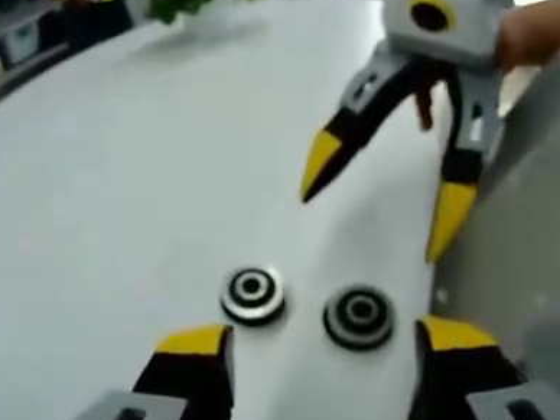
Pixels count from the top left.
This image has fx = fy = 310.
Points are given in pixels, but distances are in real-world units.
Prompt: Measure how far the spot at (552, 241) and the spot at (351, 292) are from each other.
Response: about 15.7 cm

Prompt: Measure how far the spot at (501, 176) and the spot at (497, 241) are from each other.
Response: about 6.1 cm

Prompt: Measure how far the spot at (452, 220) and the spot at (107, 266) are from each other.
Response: about 26.1 cm

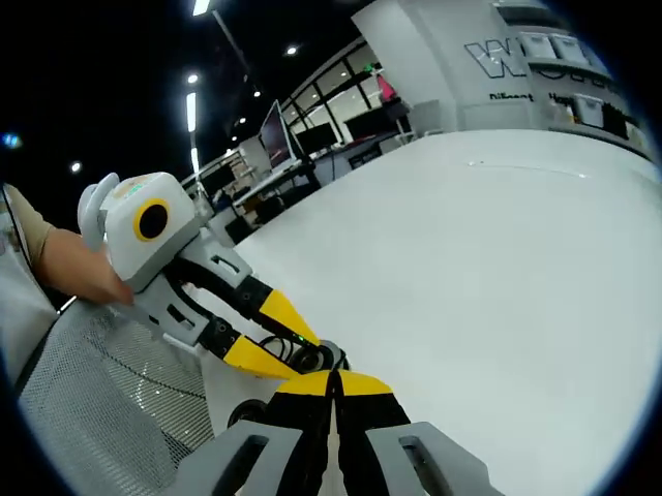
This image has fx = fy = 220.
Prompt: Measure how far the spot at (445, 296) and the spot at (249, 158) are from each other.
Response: about 496.9 cm

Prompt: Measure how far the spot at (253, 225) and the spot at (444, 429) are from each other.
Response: about 386.2 cm

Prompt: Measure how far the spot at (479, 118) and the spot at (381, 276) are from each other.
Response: about 109.2 cm

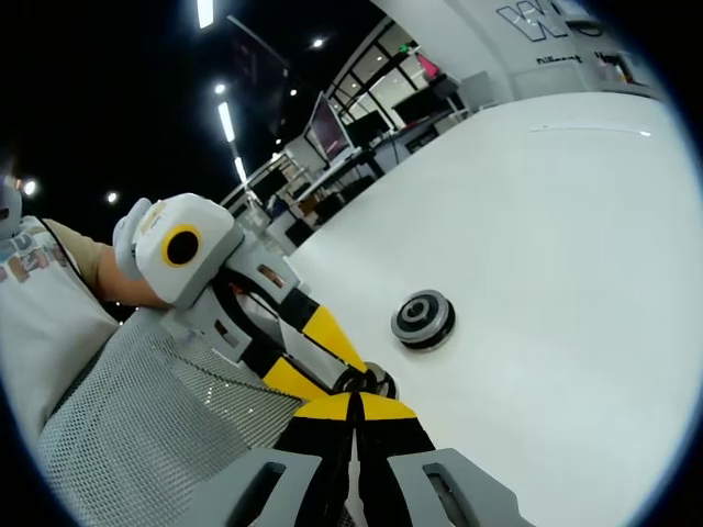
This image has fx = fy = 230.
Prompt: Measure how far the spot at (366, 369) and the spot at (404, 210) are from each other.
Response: about 28.4 cm

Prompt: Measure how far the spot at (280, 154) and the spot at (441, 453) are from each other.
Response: about 511.0 cm

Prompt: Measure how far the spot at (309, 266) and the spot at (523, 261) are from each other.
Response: about 35.6 cm

